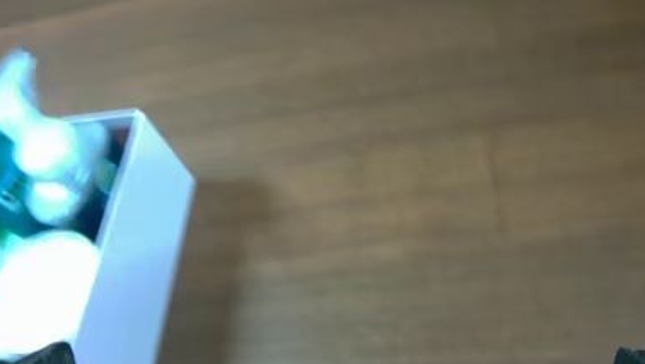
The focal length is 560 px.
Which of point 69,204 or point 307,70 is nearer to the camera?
point 69,204

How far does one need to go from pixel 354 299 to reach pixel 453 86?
8.10 inches

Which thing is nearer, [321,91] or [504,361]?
[504,361]

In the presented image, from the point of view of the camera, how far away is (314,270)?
0.406m

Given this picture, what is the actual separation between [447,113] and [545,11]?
147 mm

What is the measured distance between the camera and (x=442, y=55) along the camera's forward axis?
494 millimetres

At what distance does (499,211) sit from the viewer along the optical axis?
0.395 m

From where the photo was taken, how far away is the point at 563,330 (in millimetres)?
340

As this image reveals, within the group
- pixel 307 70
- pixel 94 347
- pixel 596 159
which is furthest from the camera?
pixel 307 70

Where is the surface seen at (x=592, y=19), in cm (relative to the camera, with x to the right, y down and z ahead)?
(24.2, -14.5, 47.5)

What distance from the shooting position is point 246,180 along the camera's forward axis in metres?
0.469

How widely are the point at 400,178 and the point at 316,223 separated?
2.90 inches

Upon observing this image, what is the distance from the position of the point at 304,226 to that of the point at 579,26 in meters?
0.300

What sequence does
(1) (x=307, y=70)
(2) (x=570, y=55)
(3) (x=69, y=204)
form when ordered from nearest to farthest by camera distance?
(3) (x=69, y=204)
(2) (x=570, y=55)
(1) (x=307, y=70)

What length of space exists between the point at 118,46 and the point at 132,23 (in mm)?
39

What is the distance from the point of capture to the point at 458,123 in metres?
0.448

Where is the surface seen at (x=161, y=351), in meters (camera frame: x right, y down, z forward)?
(-0.113, 0.119, 0.401)

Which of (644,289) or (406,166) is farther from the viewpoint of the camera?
(406,166)

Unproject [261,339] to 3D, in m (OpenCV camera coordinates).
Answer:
(-0.041, 0.108, 0.388)

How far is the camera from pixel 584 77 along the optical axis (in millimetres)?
443

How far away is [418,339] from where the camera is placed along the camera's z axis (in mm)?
360

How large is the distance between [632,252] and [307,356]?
0.227 metres

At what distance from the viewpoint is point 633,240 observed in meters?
0.360
